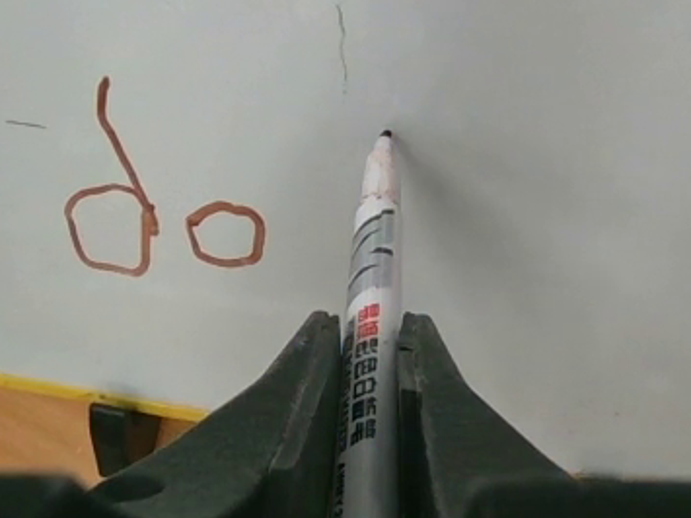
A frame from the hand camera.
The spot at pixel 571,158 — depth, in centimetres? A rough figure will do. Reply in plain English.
From where the picture was taken, the spot at pixel 571,158 is about 20 cm away.
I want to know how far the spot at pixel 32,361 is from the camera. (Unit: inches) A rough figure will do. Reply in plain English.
The distance between the lens and the spot at pixel 32,361 is 11 in.
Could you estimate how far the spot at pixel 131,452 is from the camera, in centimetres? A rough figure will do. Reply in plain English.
The spot at pixel 131,452 appears at a camera distance of 29 cm.
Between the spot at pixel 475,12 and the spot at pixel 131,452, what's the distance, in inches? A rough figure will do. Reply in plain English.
The 3D distance between the spot at pixel 475,12 and the spot at pixel 131,452 comes to 7 in.
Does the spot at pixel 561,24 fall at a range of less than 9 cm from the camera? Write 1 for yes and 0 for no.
0
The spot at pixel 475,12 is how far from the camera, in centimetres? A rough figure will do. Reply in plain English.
The range from the camera to the spot at pixel 475,12 is 18 cm.
